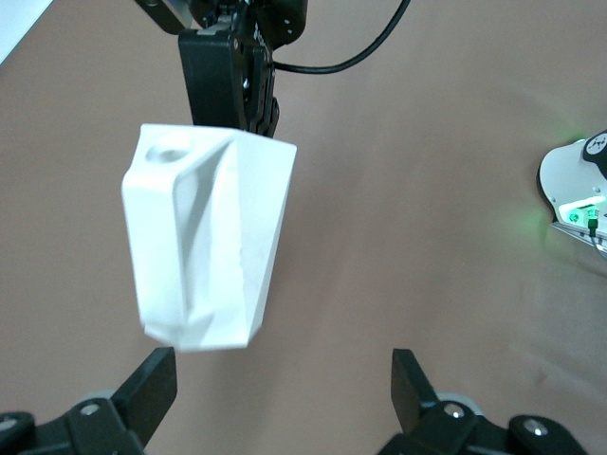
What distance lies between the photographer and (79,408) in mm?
104

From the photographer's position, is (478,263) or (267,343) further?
(478,263)

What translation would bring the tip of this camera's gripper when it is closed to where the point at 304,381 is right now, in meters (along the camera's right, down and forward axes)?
(0.008, 0.167, 0.397)

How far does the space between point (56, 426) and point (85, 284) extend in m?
0.509

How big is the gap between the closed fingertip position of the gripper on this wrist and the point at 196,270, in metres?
0.067

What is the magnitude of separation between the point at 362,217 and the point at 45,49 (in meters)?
0.605

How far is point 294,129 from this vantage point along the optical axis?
652 millimetres

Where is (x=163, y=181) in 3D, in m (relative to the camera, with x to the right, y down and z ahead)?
(-0.065, -0.023, 0.166)

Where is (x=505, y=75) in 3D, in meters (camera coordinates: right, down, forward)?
(0.413, -0.325, 0.758)

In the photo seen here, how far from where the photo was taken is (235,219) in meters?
0.194

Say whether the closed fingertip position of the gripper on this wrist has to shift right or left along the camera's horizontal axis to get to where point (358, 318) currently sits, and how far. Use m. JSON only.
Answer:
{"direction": "right", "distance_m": 0.095}

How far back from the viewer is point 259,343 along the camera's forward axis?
0.564 metres

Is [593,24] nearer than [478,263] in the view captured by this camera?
No

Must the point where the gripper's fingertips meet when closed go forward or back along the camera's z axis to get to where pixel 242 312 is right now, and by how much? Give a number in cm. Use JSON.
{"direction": "forward", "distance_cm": 3.2}

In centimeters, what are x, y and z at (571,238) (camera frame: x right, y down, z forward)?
(50.7, 1.3, 69.6)

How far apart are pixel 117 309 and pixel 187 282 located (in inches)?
16.80

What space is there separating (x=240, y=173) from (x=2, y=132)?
59.4 centimetres

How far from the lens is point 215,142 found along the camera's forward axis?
186 millimetres

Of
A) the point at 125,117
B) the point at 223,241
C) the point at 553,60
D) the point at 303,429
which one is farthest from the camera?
the point at 553,60

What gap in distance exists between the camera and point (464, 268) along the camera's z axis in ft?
2.119

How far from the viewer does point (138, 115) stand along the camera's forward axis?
613 millimetres

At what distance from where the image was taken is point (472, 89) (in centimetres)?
73.5

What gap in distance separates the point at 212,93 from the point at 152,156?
0.083 meters

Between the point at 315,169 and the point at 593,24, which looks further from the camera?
the point at 593,24

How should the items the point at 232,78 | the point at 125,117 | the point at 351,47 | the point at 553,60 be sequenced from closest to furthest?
the point at 232,78 < the point at 125,117 < the point at 351,47 < the point at 553,60

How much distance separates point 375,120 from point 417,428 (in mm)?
648

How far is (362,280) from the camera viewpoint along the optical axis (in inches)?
24.07
